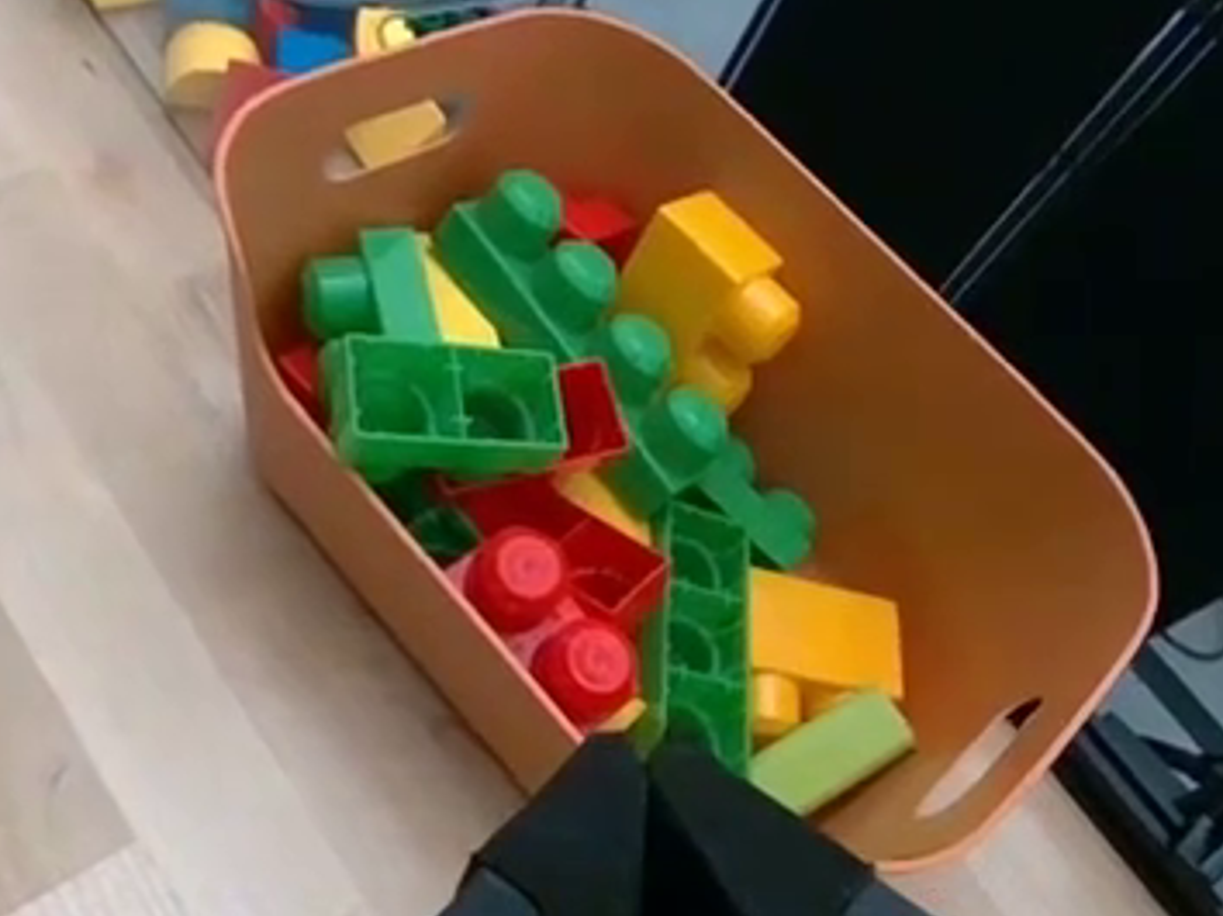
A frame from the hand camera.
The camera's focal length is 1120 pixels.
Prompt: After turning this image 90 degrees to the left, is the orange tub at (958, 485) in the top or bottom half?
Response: Top.

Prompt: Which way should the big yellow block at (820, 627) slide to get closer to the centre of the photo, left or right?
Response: Left.

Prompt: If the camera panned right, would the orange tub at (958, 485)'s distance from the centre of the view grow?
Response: No.

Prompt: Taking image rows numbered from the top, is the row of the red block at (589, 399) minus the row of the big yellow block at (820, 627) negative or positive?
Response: Negative.

